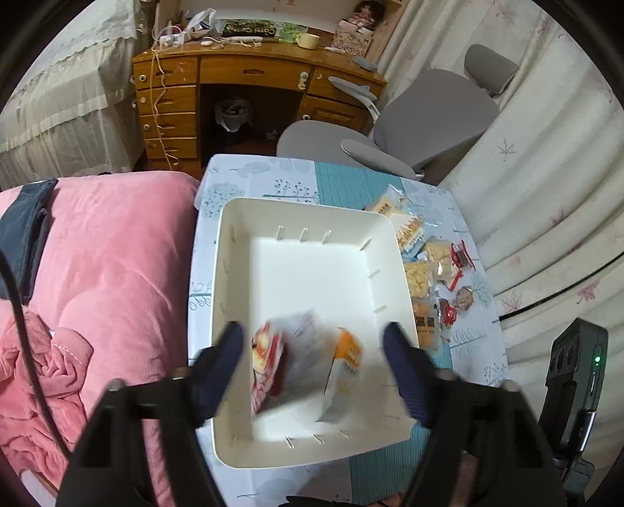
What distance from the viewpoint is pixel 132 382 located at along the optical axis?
0.326 m

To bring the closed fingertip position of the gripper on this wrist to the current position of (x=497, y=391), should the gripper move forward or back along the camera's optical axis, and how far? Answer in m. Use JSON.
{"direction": "back", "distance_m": 0.068}

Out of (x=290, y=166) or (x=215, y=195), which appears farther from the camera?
(x=290, y=166)

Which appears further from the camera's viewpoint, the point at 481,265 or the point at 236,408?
the point at 481,265

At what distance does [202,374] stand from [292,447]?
233mm

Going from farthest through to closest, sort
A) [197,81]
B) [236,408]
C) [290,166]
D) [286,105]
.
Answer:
[286,105] → [197,81] → [290,166] → [236,408]

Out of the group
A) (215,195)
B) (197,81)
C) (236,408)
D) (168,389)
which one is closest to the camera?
(168,389)

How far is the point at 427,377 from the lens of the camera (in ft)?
0.261

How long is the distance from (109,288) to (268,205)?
403 mm

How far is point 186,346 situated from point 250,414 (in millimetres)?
306

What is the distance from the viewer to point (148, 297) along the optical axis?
1.361 ft

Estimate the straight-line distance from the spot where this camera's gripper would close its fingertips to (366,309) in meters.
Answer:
0.260

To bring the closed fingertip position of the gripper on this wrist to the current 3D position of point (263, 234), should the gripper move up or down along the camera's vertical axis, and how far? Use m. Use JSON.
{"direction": "up", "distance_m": 0.081}

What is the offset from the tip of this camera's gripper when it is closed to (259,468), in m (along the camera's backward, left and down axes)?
(-0.036, 0.050, 0.163)

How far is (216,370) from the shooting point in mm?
86

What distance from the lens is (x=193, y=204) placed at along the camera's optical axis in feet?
1.847

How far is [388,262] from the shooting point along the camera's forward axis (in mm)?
349

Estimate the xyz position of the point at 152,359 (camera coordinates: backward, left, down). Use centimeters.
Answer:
(-37.6, 31.6, 18.9)

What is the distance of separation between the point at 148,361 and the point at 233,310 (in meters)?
0.255

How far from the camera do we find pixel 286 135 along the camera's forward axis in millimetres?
839

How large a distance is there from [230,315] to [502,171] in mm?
705

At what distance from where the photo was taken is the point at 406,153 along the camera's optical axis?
2.324 feet

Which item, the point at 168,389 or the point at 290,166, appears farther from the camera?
the point at 290,166

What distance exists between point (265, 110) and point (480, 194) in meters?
1.380

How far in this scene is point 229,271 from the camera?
335 millimetres

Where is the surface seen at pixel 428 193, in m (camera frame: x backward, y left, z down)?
(-0.577, -0.317, -0.191)

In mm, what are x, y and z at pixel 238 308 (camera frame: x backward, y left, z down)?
(-320, 100, 61)
